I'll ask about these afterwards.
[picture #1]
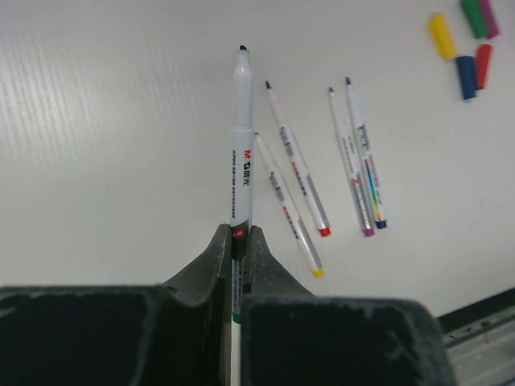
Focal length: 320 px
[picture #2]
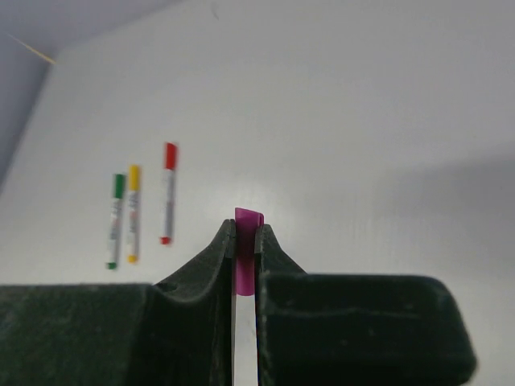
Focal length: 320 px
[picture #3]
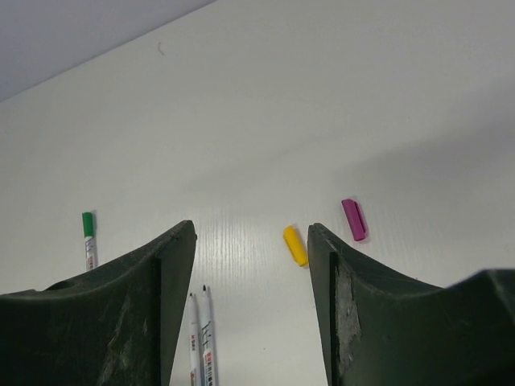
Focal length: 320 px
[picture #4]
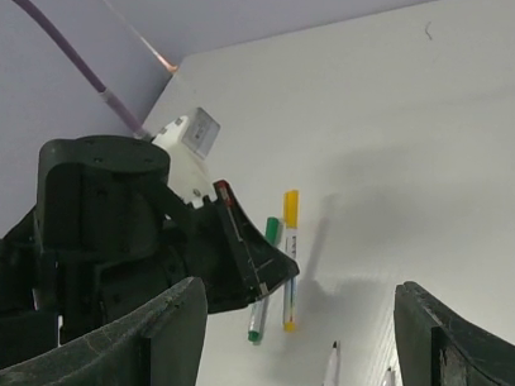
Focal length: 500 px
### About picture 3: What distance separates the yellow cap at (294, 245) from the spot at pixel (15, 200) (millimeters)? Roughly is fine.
That's roughly 519 mm.

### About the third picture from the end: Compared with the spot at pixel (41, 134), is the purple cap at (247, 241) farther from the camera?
No.

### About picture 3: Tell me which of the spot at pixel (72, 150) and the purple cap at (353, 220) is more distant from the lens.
Farther: the spot at pixel (72, 150)

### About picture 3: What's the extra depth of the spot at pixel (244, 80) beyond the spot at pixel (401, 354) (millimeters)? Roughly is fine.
Around 377 mm deeper.

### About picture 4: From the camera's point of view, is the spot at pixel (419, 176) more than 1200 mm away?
No.

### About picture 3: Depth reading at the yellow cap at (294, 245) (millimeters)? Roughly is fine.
Around 318 mm.

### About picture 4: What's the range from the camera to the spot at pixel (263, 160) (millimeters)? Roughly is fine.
Estimated at 626 mm.

